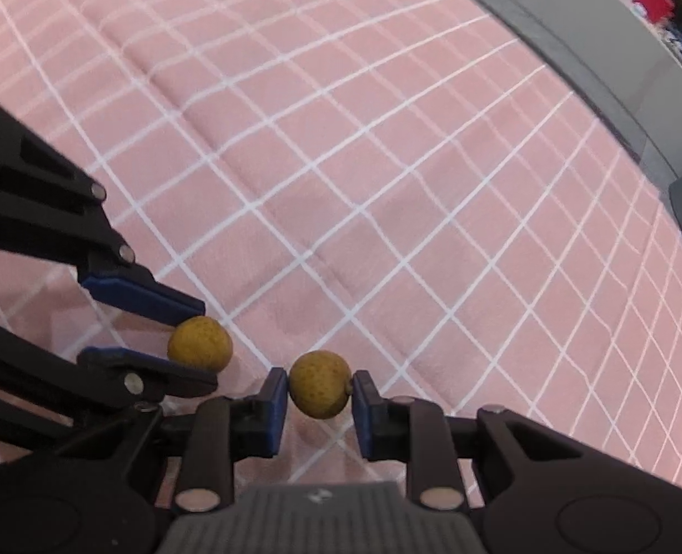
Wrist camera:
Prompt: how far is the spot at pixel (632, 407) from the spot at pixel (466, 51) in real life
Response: Roughly 0.316 metres in a straight line.

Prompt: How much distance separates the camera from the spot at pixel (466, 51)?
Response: Depth: 0.309 metres.

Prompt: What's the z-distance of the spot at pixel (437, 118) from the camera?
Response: That's 0.269 metres.

